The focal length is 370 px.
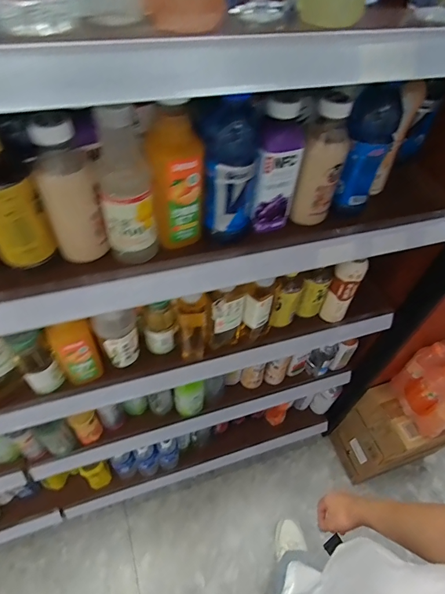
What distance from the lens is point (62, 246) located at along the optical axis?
0.487m

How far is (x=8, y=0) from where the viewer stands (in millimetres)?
281

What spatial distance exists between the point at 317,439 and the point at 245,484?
34.2 centimetres

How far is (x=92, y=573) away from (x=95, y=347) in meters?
0.956

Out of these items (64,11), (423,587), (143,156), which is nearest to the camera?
(423,587)

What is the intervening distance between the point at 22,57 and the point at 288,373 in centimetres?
94.1

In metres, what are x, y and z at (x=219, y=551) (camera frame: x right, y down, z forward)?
(-0.009, 0.834, 1.223)

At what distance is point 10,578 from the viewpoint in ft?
3.784

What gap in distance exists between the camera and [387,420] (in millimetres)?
1133

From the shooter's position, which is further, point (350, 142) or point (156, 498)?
point (156, 498)

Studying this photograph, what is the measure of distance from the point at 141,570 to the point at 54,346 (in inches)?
38.87

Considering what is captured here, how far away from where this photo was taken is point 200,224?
0.524 m

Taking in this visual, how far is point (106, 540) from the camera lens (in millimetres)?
1228

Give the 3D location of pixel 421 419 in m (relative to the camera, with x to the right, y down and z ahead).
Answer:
(0.547, 0.337, 1.025)

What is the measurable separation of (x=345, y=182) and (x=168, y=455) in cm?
92.3

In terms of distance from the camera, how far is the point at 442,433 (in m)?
1.039

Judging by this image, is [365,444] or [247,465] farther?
[247,465]

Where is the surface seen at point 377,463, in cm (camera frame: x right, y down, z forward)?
(48.7, 52.2, 117.4)

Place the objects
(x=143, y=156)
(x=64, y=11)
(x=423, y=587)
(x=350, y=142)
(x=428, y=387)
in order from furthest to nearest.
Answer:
(x=428, y=387) → (x=350, y=142) → (x=143, y=156) → (x=64, y=11) → (x=423, y=587)

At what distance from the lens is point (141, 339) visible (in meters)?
0.712

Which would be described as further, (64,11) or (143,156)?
(143,156)

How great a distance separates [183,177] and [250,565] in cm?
127.7

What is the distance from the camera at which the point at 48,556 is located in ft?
3.925
